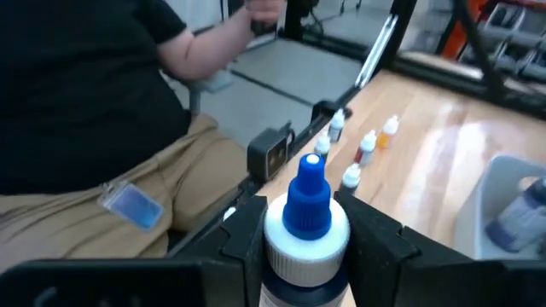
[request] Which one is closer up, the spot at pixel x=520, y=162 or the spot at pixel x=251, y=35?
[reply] The spot at pixel x=520, y=162
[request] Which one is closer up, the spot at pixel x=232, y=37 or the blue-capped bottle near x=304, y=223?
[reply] The blue-capped bottle near x=304, y=223
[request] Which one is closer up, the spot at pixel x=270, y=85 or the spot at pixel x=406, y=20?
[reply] The spot at pixel x=406, y=20
